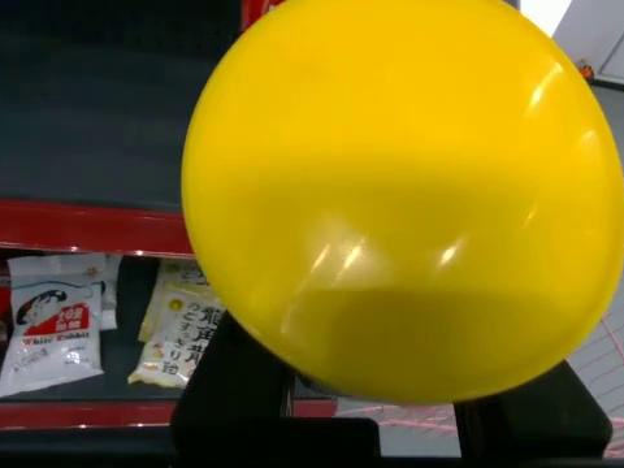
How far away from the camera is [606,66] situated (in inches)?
133.59

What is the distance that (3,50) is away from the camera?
50.7 centimetres

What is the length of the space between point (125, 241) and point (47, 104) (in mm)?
199

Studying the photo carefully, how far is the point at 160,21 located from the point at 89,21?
8.7 centimetres

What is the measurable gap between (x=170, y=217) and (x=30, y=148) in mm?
152

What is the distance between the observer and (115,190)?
0.369 meters

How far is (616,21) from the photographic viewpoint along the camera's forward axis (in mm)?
3163

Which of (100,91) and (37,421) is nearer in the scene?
(100,91)

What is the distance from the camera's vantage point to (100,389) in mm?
661

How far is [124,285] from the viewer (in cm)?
78.7

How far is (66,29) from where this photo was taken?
54.5cm

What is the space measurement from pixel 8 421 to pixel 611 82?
4.303 meters

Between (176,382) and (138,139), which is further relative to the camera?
(176,382)

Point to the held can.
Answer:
(403, 195)

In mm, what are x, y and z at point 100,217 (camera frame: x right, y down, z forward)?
(-173, -13, 355)

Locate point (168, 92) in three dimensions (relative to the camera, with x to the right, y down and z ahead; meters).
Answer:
(-0.167, -0.165, 0.502)

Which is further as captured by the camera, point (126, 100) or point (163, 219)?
point (126, 100)

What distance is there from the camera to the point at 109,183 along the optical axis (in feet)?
1.228
